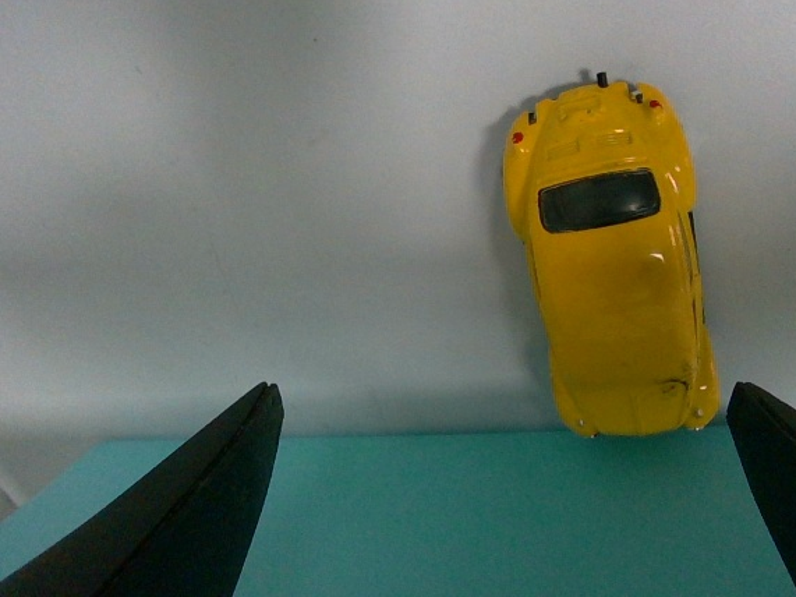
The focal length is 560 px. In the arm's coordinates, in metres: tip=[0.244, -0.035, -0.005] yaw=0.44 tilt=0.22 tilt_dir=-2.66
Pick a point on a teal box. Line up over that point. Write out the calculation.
Teal box: at (420, 515)
Where the gripper would land: (516, 283)
Error right in the image ≈ -0.020 m
Error up in the image ≈ -0.079 m
Image right, in the arm's axes = (cos(yaw), sin(yaw)) = (cos(0.44), sin(0.44)) = (0.905, 0.426)
Image up, in the arm's axes = (-sin(yaw), cos(yaw)) = (-0.426, 0.905)
Move = error right × image right + error up × image up = -0.020 × (0.905, 0.426) + (-0.079) × (-0.426, 0.905) = (0.016, -0.080) m
New position = tip + move = (0.244, -0.035) + (0.016, -0.080) = (0.260, -0.115) m
Distance to move = √(0.016² + (-0.080)²) = 0.082 m
Already lined up (within 0.02 m)? 0.082 ≥ 0.02, so no
